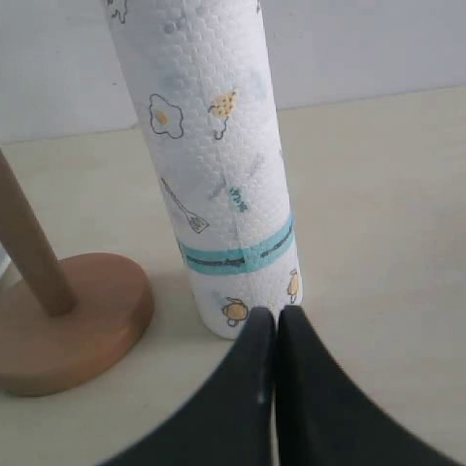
(1) Is the paper towel roll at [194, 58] at a distance of less than 300 mm from the tips of the gripper fingers?
Solution: Yes.
